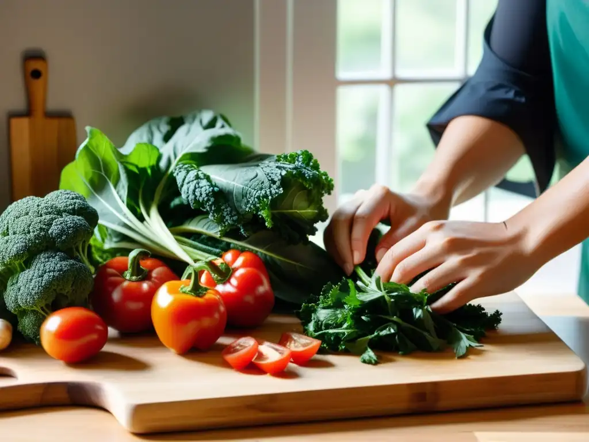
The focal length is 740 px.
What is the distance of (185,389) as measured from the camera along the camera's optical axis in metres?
0.95

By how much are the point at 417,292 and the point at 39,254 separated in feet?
1.86

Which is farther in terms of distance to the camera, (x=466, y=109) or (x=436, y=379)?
(x=466, y=109)

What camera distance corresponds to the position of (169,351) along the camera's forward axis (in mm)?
1098

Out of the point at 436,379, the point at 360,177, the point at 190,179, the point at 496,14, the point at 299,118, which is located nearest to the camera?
the point at 436,379

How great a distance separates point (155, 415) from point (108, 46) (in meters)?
0.97

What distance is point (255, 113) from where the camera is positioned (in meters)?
1.71

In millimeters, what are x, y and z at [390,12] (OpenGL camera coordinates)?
(228, 493, -1758)

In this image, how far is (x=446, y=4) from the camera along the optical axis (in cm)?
299

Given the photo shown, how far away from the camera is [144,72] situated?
1641 millimetres

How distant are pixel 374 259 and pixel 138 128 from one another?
659mm

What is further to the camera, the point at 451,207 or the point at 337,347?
the point at 451,207

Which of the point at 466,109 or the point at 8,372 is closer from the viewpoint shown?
the point at 8,372

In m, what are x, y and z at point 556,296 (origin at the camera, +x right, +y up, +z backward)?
(0.54, -0.15, -1.52)

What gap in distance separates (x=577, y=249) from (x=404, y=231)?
0.82 meters

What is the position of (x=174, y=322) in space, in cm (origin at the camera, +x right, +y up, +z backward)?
(-17, -14, -106)

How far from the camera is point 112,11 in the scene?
160cm

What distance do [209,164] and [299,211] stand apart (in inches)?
8.8

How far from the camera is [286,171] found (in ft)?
3.84

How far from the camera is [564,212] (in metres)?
1.11

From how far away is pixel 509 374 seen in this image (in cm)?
99

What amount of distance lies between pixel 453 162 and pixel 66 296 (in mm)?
738

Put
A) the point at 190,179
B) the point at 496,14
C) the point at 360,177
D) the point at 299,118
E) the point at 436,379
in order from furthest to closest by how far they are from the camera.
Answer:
the point at 360,177, the point at 299,118, the point at 496,14, the point at 190,179, the point at 436,379
